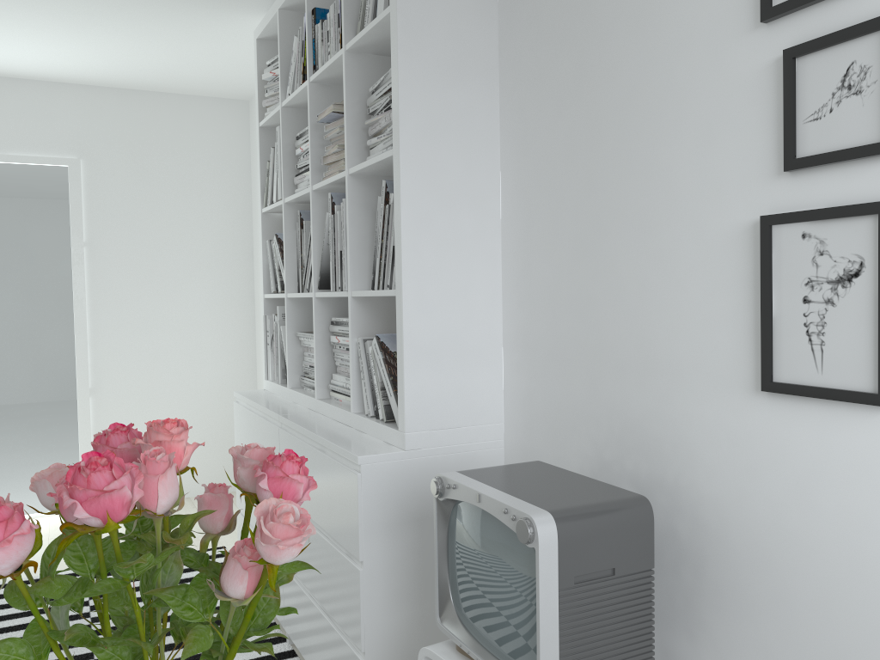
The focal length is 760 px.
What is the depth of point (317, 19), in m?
2.669
